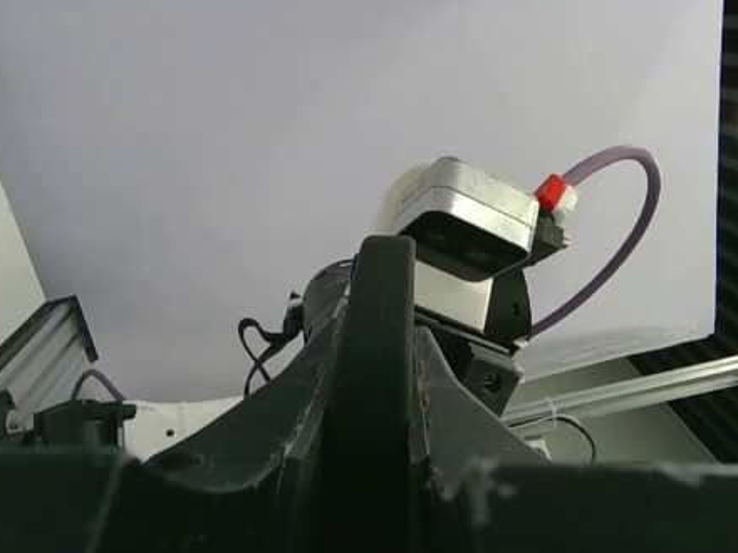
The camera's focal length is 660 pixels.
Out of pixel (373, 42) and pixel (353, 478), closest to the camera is pixel (353, 478).
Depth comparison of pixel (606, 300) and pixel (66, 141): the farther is pixel (606, 300).
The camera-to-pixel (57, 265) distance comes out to 839 mm.
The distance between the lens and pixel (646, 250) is 943 mm.
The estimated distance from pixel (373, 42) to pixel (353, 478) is 763 mm.
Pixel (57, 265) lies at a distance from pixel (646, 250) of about 801 mm.
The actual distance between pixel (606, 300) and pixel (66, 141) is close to 758 mm.
